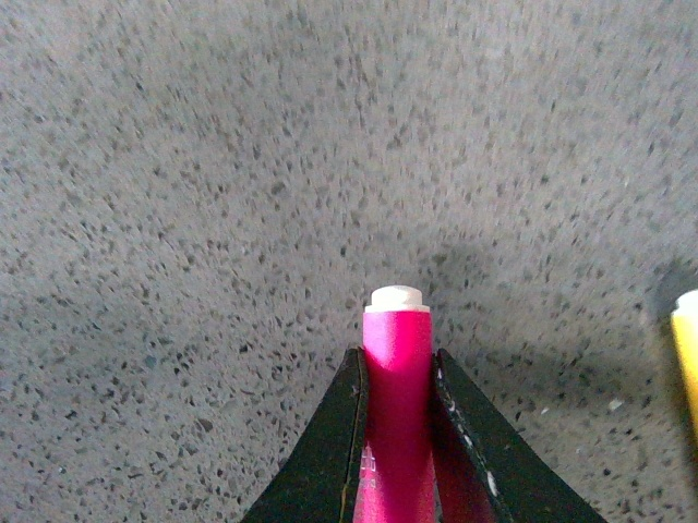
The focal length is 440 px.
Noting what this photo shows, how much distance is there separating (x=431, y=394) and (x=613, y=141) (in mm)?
90

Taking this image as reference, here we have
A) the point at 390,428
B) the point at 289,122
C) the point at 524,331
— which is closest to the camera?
the point at 390,428

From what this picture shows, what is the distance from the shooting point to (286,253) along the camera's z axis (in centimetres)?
12.3

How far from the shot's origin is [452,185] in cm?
12.2

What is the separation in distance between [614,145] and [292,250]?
94mm

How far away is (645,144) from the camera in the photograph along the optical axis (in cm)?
11.8

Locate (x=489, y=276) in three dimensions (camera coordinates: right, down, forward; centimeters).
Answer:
(3.7, 0.2, 11.5)

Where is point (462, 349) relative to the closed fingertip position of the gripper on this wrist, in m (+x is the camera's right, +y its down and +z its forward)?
(0.021, -0.001, 0.012)

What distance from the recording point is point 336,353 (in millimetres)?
116

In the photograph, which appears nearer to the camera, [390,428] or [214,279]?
[390,428]

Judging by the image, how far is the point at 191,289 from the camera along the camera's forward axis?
0.406ft

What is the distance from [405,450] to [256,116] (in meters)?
0.104

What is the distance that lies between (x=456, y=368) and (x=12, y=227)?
140 millimetres

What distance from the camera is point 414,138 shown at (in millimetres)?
127

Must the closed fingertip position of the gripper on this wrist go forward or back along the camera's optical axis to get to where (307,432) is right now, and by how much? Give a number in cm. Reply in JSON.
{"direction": "back", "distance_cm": 2.9}

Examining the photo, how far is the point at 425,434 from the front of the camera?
0.085 meters

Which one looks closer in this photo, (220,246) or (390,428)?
(390,428)

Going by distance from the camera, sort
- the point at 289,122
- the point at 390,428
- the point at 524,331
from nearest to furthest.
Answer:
1. the point at 390,428
2. the point at 524,331
3. the point at 289,122

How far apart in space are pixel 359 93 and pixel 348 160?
0.023 meters

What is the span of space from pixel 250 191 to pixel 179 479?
81 millimetres

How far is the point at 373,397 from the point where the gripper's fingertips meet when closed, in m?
0.012

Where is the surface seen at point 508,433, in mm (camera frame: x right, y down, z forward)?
(26, 27, 71)

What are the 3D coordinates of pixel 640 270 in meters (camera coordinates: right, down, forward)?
(0.075, 0.001, 0.111)

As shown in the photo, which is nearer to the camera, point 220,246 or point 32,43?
point 220,246

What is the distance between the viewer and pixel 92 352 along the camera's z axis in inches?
4.83

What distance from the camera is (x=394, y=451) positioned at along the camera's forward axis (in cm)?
8.5

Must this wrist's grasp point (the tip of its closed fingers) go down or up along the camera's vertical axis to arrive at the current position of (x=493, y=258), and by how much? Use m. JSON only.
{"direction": "up", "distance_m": 0.025}
